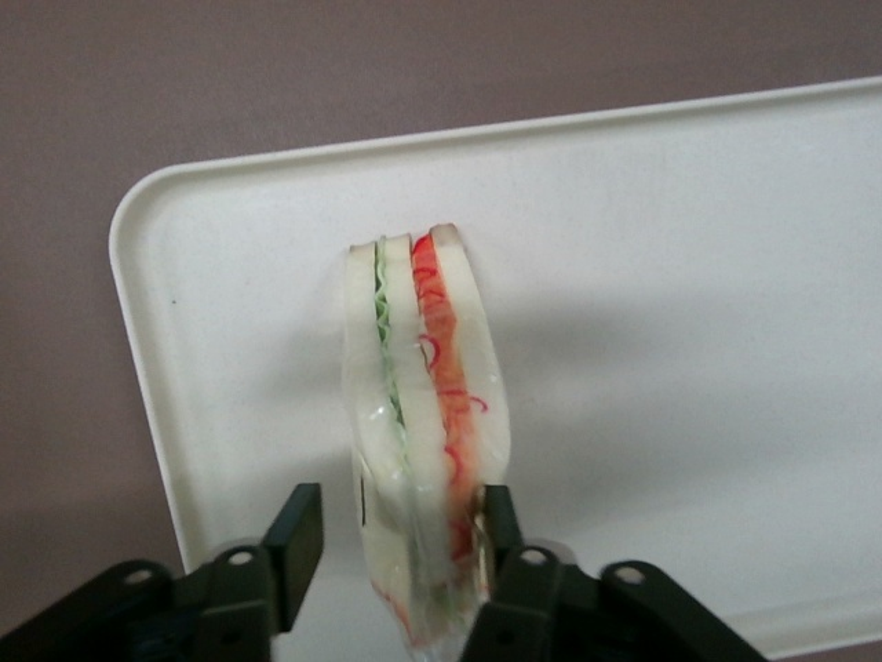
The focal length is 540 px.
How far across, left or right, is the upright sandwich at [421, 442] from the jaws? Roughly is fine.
right 5 millimeters
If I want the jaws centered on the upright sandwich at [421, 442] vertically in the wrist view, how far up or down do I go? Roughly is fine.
up 26 millimeters
